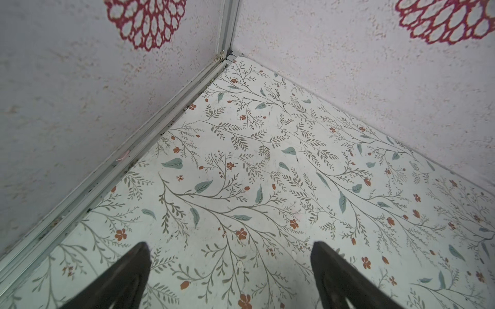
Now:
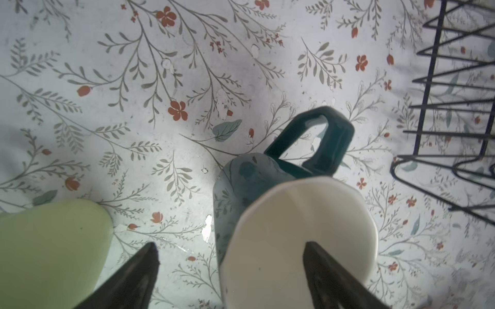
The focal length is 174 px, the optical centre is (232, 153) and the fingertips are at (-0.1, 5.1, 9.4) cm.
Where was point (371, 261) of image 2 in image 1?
out of view
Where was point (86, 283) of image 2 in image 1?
out of view
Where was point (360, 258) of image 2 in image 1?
out of view
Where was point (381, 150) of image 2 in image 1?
out of view
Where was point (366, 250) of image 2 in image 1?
out of view
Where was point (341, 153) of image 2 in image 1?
out of view
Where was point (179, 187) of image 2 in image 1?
out of view
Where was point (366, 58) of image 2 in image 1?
[368, 259]
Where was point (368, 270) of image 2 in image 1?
out of view
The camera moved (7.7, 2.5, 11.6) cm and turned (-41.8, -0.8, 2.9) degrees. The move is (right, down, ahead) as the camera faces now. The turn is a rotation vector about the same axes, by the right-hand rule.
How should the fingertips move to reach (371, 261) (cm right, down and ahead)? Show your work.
In image 1: out of view, so can't triangulate
Depth by eye ≈ 9.1 cm
Right of the camera ≈ 7.3 cm
Down from the camera ≈ 5.3 cm
From the fingertips = (right, down, depth) - fingertips = (7.3, 5.3, 9.1) - (-0.1, 5.1, 9.4) = (7.4, 0.2, -0.3) cm
Between the fingers? no
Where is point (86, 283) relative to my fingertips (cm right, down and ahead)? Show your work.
In image 1: out of view, so can't triangulate
Depth by eye ≈ 11.7 cm
Right of the camera ≈ -9.9 cm
Down from the camera ≈ 8.3 cm
From the fingertips = (right, down, depth) - fingertips = (-9.9, 8.3, 11.7) - (-0.1, 5.1, 9.4) = (-9.8, 3.2, 2.3) cm
Between the fingers? no
